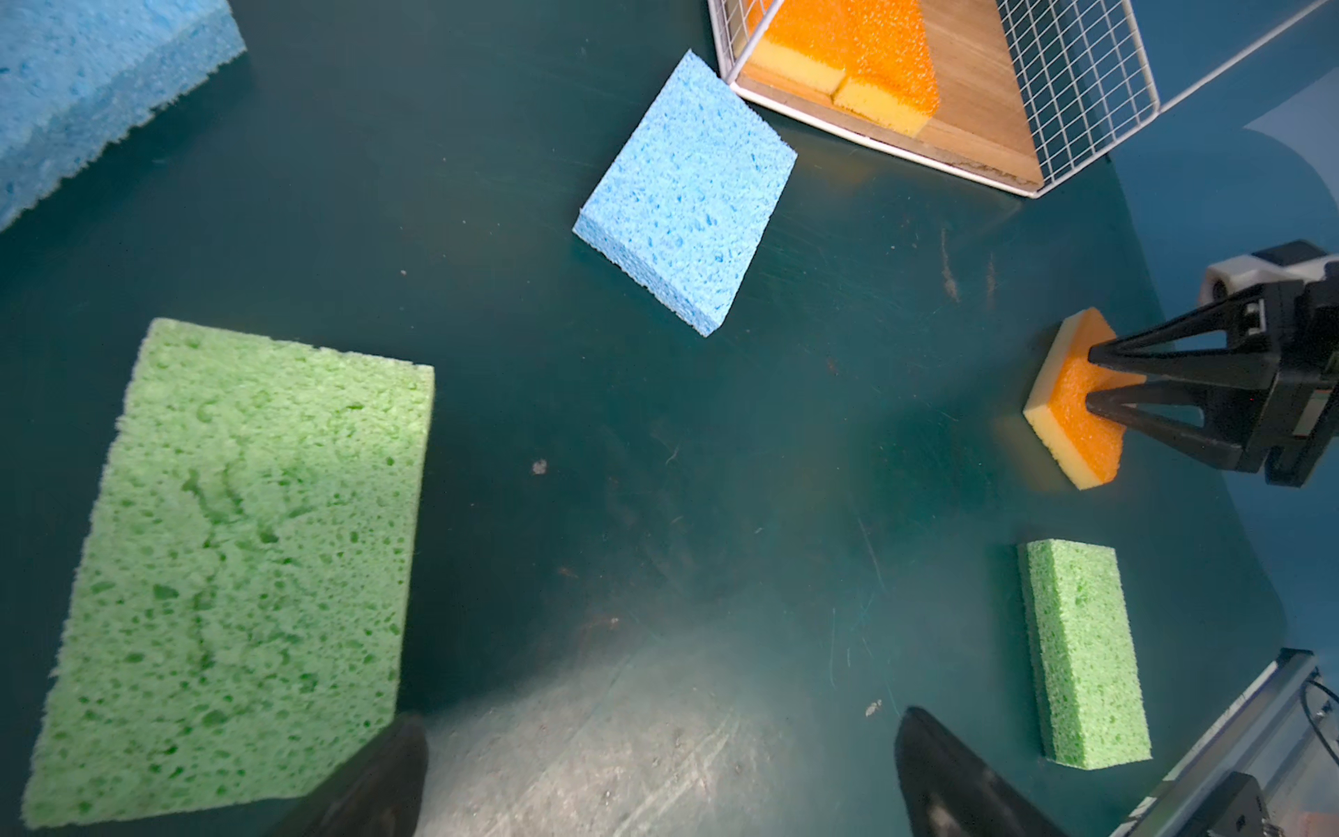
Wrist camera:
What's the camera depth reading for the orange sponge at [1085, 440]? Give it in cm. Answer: 31.2 centimetres
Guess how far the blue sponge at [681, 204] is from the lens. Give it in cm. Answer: 20.9 centimetres
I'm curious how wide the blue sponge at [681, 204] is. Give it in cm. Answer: 7.2 centimetres
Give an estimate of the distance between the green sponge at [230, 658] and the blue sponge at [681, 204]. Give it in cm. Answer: 21.1 centimetres
